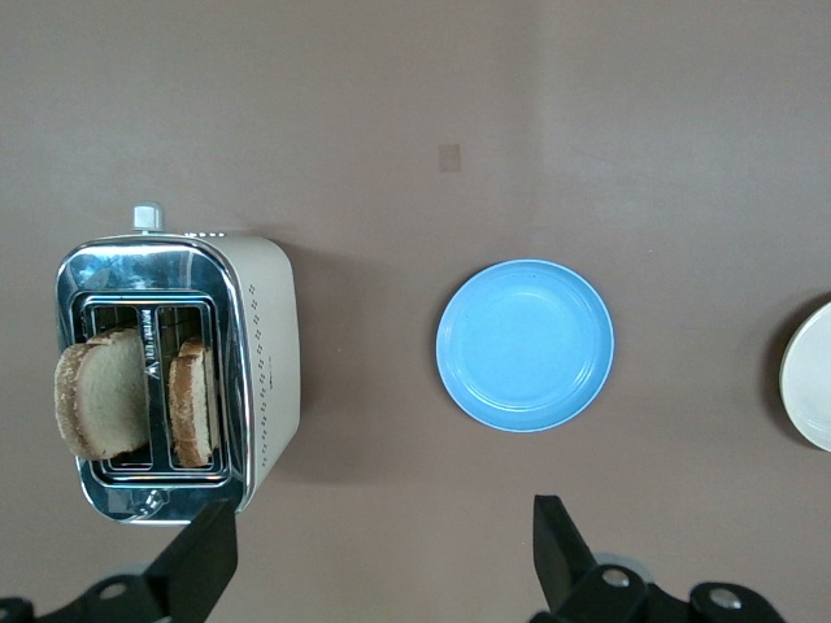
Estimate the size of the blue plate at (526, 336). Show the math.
True span ≈ 19.8 cm
Edge pixels: (436, 345), (613, 345)
Span in the image = 613 - 436 = 177 px
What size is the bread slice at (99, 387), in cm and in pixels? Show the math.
True span ≈ 9.7 cm
Edge pixels: (95, 337), (105, 458)
Span in the image = √((105 - 95)² + (458 - 337)²) = 121 px
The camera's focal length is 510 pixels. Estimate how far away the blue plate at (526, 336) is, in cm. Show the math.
Depth = focal length × true span / span in the image = 510 × 19.8 / 177 = 57.1 cm
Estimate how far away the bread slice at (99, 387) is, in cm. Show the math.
Depth = focal length × true span / span in the image = 510 × 9.7 / 121 = 40.9 cm
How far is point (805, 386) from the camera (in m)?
0.569
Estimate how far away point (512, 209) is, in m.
0.559
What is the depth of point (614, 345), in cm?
58.4
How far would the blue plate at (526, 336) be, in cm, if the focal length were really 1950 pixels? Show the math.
Depth = focal length × true span / span in the image = 1950 × 19.8 / 177 = 218.1 cm
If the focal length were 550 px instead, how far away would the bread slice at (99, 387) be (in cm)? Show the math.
Depth = focal length × true span / span in the image = 550 × 9.7 / 121 = 44.1 cm
